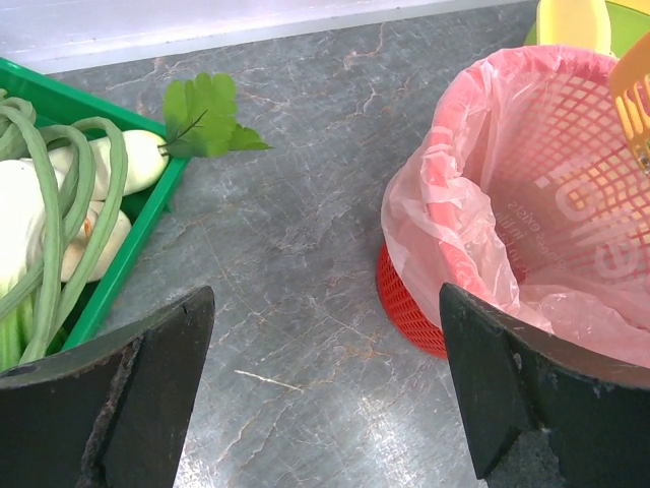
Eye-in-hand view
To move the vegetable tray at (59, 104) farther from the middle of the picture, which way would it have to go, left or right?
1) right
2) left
2) left
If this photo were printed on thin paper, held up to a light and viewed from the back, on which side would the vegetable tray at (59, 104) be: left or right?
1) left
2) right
2) right
